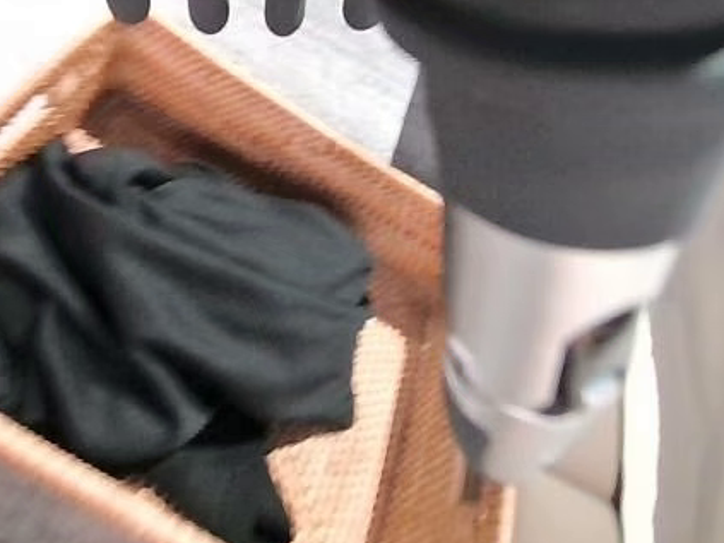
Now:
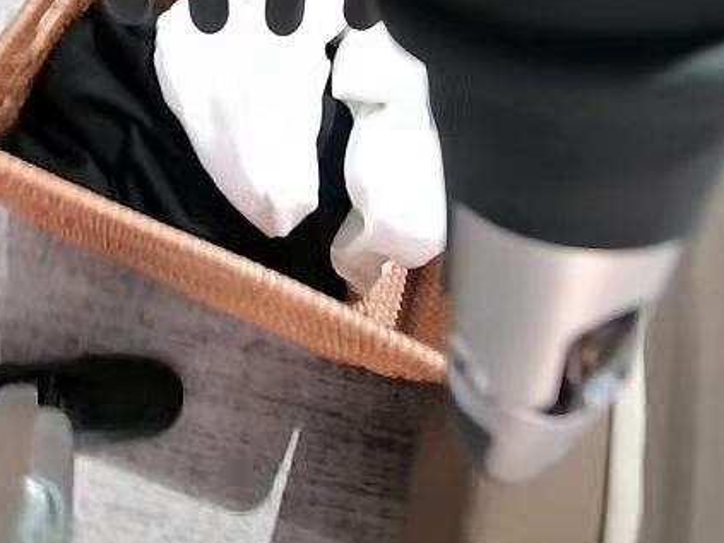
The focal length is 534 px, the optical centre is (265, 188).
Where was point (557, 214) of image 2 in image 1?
on the gripper
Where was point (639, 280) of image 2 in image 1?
on the gripper
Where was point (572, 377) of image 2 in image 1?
on the gripper
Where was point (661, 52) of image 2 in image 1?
on the gripper
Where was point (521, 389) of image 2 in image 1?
on the gripper
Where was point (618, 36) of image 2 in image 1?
on the gripper
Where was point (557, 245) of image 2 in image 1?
on the gripper
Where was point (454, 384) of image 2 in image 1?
on the gripper
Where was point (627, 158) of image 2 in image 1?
on the gripper
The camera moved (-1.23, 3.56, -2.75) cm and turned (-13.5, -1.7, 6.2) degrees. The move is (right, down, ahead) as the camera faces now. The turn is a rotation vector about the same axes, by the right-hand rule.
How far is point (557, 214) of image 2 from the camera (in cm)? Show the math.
Match in image 1: it moves with the camera, so can't triangulate
Depth by eye ≈ 6.5 cm
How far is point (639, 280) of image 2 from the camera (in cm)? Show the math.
Match in image 1: it moves with the camera, so can't triangulate
Depth by eye ≈ 6.8 cm
